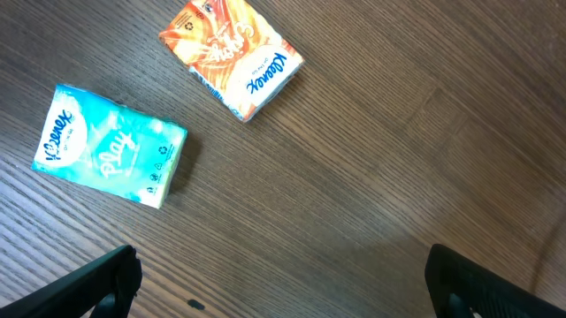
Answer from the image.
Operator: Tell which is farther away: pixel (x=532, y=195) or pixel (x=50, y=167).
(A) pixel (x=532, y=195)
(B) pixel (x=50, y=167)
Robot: (A) pixel (x=532, y=195)
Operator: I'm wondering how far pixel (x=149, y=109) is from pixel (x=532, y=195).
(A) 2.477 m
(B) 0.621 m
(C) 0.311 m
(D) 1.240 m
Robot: (C) 0.311 m
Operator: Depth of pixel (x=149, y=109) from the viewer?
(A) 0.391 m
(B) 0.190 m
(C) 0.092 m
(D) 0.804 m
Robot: (B) 0.190 m
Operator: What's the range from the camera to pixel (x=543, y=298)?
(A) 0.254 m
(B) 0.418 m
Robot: (A) 0.254 m
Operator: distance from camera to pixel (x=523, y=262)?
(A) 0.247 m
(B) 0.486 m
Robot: (A) 0.247 m
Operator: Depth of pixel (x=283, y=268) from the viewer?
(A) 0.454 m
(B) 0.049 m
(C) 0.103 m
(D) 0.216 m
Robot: (D) 0.216 m
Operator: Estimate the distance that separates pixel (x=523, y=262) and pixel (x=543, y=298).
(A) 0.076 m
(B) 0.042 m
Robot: (B) 0.042 m
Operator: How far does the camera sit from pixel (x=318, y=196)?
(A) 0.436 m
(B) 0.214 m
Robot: (B) 0.214 m
